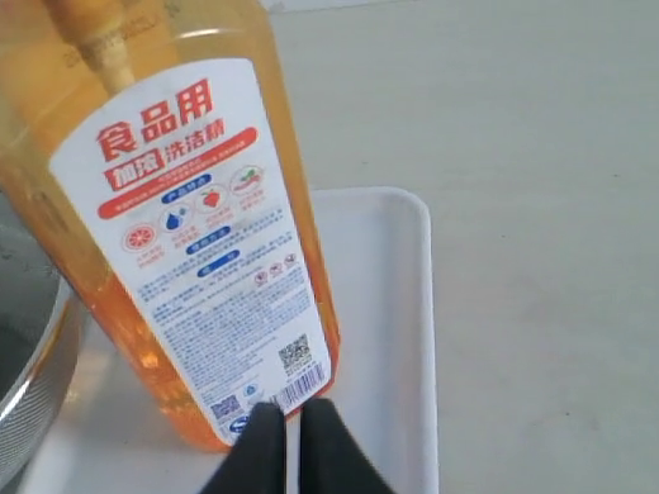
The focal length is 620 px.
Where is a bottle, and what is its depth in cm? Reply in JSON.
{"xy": [126, 120], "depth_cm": 16.2}
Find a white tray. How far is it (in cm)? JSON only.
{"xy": [112, 475], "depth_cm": 30.5}
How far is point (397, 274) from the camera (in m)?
0.352
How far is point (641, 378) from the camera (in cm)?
28.6
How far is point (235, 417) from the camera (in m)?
0.275
